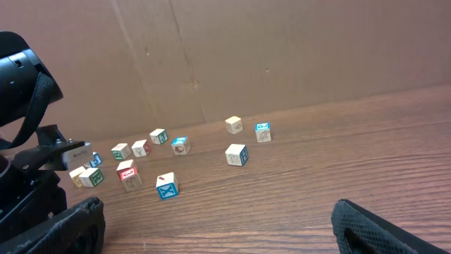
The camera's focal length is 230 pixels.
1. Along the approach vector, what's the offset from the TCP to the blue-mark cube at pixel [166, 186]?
24.0 cm.
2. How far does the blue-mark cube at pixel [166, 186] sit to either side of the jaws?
Left: 9.9 cm.
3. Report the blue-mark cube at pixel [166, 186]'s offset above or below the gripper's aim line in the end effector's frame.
Down: 18.5 cm.
